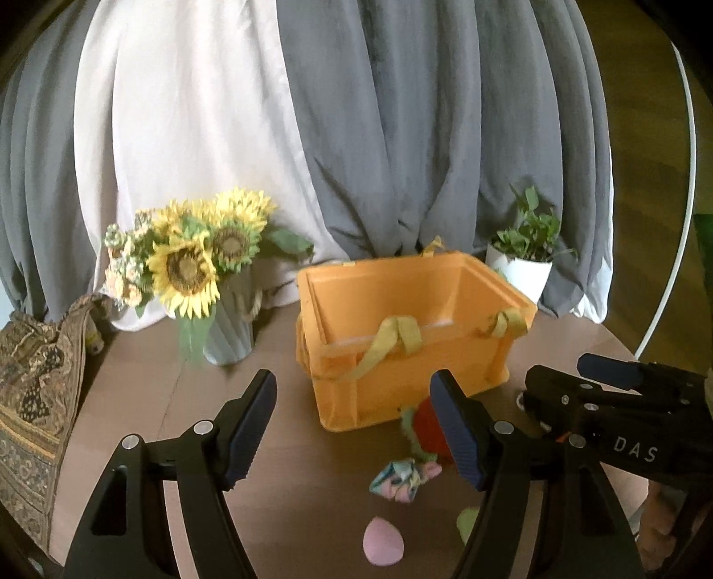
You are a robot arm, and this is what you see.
- Distance from the orange crate at pixel [401, 338] to the white potted plant at pixel [521, 267]? I need it in cm. Answer in JSON.
- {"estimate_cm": 30.8}
- What depth would a depth sensor at the camera report for point [377, 141]? I need it in cm. Answer in JSON.
- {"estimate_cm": 40.2}
- Find the distance between the pastel patterned cloth at pixel [401, 479] and the red plush ball at pixel [430, 427]. I need it in cm. Answer in JSON.
- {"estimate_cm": 6.5}
